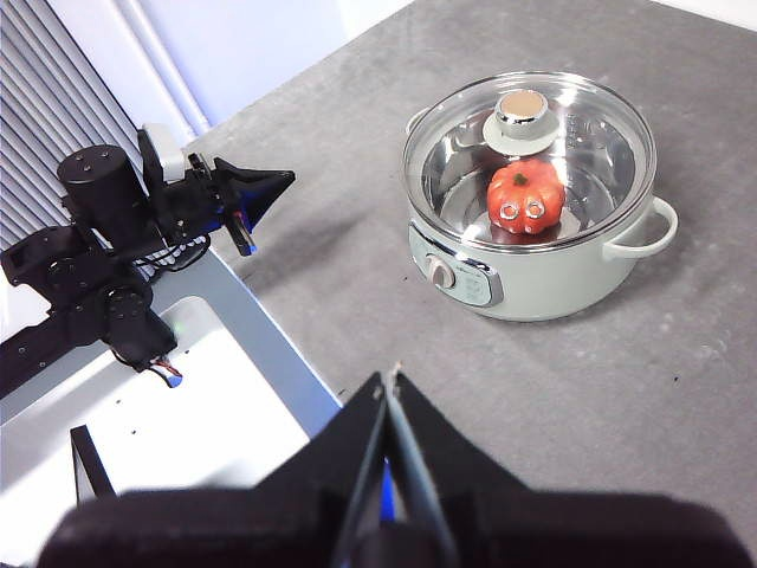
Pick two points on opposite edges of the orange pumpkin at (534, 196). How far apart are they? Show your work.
Physical span: about 7.7 cm
Edges: (487, 196), (564, 196)
Apparent span = 564 - 487 = 77 px
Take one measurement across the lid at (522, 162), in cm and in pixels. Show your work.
Physical span: about 24.1 cm
Edges: (403, 162), (654, 162)
Apparent span = 654 - 403 = 251 px
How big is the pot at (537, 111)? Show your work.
Physical span: about 23.8 cm
Edges: (410, 233), (656, 156)
Apparent span = sqrt((656 - 410)^2 + (233 - 156)^2) = 258 px
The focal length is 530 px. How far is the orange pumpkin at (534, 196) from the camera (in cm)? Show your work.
Distance = focal length * physical span / apparent span = 530 * 7.7 / 77 = 53.0 cm
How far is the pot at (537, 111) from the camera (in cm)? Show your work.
Distance = focal length * physical span / apparent span = 530 * 23.8 / 258 = 48.9 cm
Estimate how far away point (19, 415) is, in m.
0.631
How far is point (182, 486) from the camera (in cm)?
54.4
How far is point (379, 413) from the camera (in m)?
0.106
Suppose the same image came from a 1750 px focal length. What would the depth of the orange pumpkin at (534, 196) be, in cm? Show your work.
Distance = focal length * physical span / apparent span = 1750 * 7.7 / 77 = 175.0 cm
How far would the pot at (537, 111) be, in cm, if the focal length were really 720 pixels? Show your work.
Distance = focal length * physical span / apparent span = 720 * 23.8 / 258 = 66.4 cm
